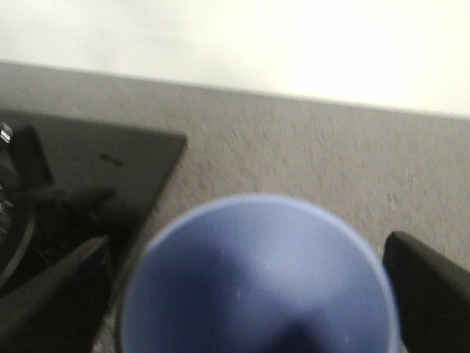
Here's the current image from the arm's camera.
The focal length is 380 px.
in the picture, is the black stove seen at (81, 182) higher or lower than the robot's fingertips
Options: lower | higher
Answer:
higher
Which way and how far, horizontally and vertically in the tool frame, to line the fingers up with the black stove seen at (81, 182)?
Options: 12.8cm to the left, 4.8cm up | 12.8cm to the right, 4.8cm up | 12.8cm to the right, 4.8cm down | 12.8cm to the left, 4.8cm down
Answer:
12.8cm to the left, 4.8cm down
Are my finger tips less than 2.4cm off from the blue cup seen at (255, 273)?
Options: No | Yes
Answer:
Yes
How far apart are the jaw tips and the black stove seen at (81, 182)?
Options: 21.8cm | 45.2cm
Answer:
21.8cm
